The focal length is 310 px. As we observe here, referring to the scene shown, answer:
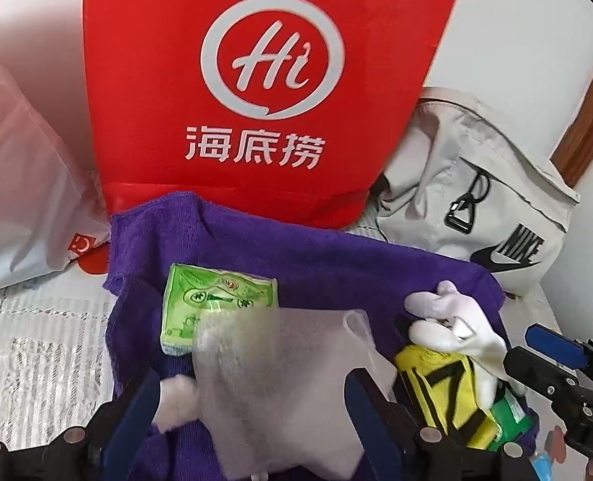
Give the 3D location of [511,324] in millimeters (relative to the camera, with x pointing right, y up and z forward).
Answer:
(283, -92, 323)

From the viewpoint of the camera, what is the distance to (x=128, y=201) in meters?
0.214

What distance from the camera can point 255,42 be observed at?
0.153 m

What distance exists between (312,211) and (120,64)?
18.7cm

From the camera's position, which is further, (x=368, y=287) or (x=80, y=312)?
(x=368, y=287)

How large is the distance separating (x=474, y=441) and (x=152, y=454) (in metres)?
0.215

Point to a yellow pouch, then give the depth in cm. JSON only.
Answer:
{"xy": [446, 396], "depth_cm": 19.0}

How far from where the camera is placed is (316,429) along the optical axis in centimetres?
13.6

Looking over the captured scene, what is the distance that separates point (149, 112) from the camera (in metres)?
0.170

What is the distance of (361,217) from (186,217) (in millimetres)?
208

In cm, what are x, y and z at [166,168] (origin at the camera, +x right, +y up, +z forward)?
(-9.0, 5.4, 20.4)

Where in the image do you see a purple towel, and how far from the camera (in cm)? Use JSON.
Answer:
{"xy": [308, 263], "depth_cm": 25.3}

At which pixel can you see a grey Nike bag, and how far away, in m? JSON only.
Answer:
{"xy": [485, 193], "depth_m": 0.264}

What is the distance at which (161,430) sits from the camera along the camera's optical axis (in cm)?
12.9

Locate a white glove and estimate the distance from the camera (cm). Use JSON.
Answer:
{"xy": [455, 329], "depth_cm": 19.9}

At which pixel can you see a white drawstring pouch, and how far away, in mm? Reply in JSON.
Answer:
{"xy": [273, 386], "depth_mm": 145}

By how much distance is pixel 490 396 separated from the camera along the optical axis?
0.191 metres

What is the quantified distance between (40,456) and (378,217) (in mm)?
341

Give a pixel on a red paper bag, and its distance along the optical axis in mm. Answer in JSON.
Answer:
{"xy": [258, 66], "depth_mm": 165}

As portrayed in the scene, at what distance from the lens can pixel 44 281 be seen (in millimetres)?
180

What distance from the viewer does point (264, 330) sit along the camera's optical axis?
0.540 feet

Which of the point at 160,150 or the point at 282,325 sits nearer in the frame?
the point at 282,325

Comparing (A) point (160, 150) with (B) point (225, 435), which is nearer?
(B) point (225, 435)
